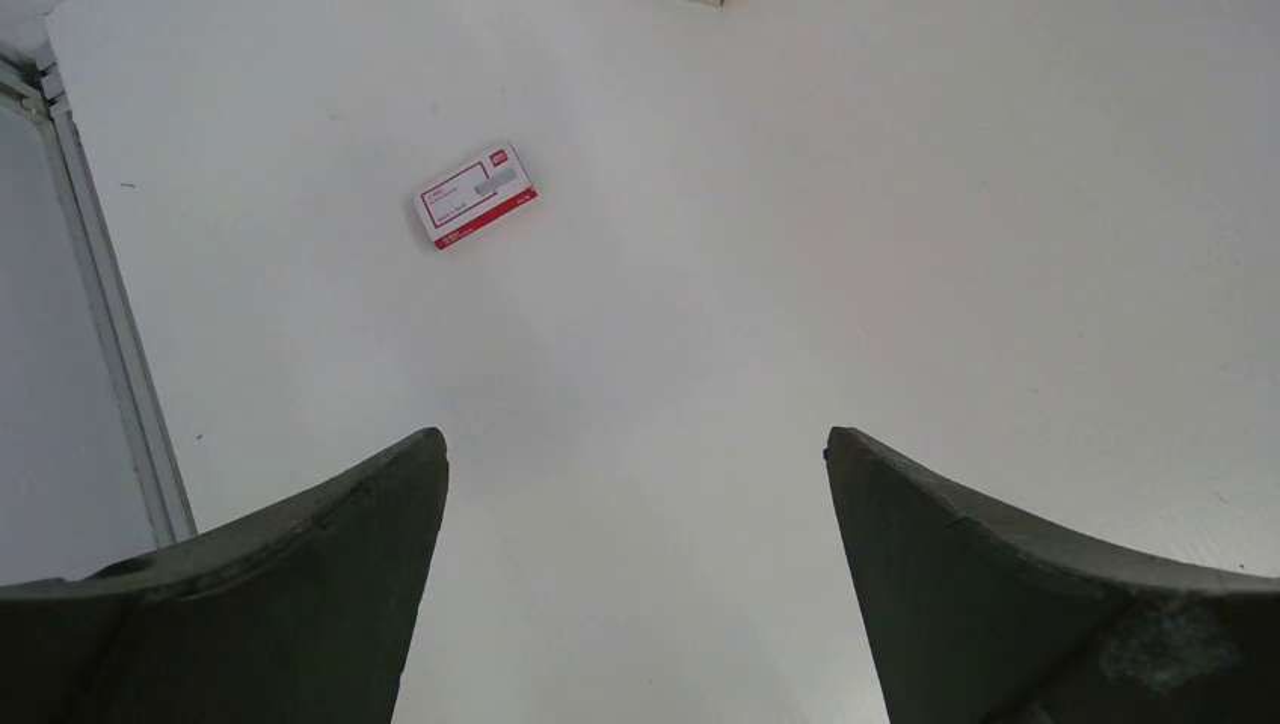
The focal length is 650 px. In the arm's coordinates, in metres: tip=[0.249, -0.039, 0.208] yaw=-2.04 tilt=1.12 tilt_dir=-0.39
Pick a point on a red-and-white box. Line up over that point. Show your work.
Red-and-white box: at (482, 189)
Going straight down, the gripper lands at: (707, 484)
Offset right in the picture ≈ -0.126 m
Offset up in the picture ≈ 0.174 m
Picture right, in the arm's axes = (cos(yaw), sin(yaw)) = (cos(-2.04), sin(-2.04)) = (-0.452, -0.892)
Picture up, in the arm's axes = (-sin(yaw), cos(yaw)) = (0.892, -0.452)
Move = offset right × picture right + offset up × picture up = -0.126 × (-0.452, -0.892) + 0.174 × (0.892, -0.452) = (0.212, 0.034) m
Goal = tip + move = (0.249, -0.039) + (0.212, 0.034) = (0.461, -0.005) m
Length of the move = √(0.212² + 0.034²) = 0.215 m
Lined up to begin with (within 0.02 m)? 0.215 ≥ 0.02, so no
